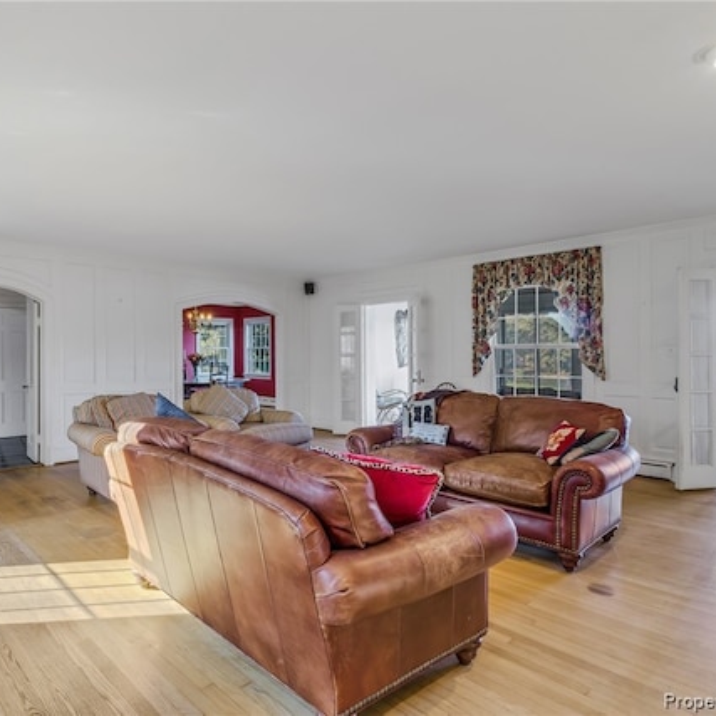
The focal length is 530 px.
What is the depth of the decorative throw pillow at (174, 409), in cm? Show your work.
Edge pixels: (156, 394), (194, 421)
Physical span ≈ 37.0 cm
Span in pixels = √((194 - 156)² + (421 - 394)²) = 47 px
Distance from the camera = focal length · physical span / span in pixels = 530 · 37.0 / 47 = 417.2 cm
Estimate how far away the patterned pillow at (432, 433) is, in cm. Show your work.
Edge pixels: (409, 430), (448, 435)
Physical span ≈ 33.3 cm
Span in pixels = √((448 - 409)² + (435 - 430)²) = 39 px
Distance from the camera = focal length · physical span / span in pixels = 530 · 33.3 / 39 = 452.5 cm
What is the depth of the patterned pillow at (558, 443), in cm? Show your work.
Edge pixels: (576, 425), (542, 460)
Physical span ≈ 32.9 cm
Span in pixels = √((576 - 542)² + (460 - 425)²) = 49 px
Distance from the camera = focal length · physical span / span in pixels = 530 · 32.9 / 49 = 355.9 cm
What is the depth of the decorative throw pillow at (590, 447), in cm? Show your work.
Edge pixels: (559, 462), (619, 432)
Physical span ≈ 43.8 cm
Span in pixels = √((619 - 559)² + (462 - 432)²) = 67 px
Distance from the camera = focal length · physical span / span in pixels = 530 · 43.8 / 67 = 346.5 cm
